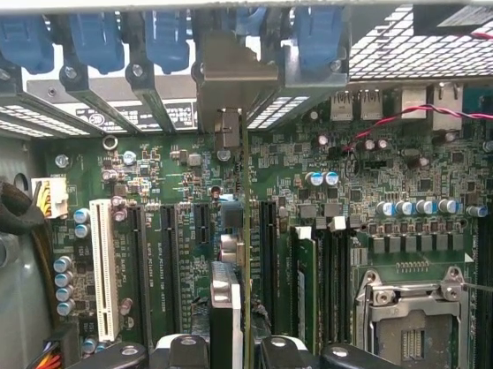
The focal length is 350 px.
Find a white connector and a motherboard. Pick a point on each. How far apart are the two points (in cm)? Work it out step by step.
White connector: at (101, 207), depth ≈ 20.6 cm
Motherboard: at (364, 249), depth ≈ 22.3 cm
Gap across the image ≈ 16.6 cm
Depth gap = 22.3 - 20.6 = 1.7 cm
Total distance = √(gap across the image² + depth gap²) = √(16.6² + 1.7²) = 16.7 cm
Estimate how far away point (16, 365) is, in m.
0.18
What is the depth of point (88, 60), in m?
0.10
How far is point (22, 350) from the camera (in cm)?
19.1
